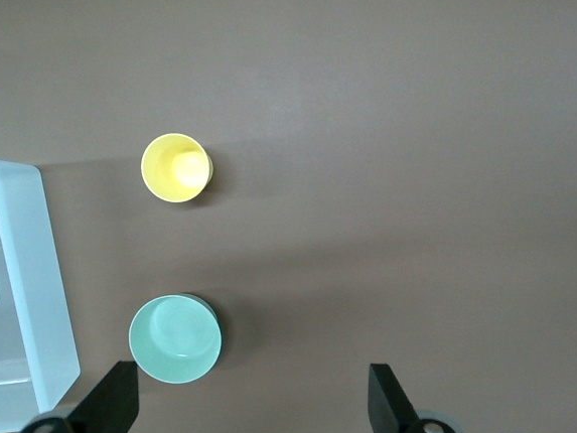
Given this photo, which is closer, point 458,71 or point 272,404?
point 458,71

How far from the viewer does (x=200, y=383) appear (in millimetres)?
552

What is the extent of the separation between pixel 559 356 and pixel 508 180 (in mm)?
265

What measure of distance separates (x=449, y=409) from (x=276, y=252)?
0.340 m

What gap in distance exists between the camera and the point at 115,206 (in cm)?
51.7

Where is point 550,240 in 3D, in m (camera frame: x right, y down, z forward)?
(0.354, 0.032, 0.531)

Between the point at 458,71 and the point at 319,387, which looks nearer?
the point at 458,71

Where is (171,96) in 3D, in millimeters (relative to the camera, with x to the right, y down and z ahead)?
(-151, -155, 500)

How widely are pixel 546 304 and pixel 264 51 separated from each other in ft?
1.679

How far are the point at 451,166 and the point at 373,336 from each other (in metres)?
0.254

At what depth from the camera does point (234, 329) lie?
0.542 metres

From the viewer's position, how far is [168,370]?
1.702ft

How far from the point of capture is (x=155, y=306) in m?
0.527

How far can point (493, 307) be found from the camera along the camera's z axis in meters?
0.541

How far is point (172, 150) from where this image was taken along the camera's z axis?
48.1cm

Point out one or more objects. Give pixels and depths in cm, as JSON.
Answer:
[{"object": "cup", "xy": [177, 168], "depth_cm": 50.7}, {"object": "bowl", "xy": [175, 338], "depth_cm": 53.9}]

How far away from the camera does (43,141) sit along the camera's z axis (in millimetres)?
505

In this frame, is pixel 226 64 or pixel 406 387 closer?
pixel 226 64
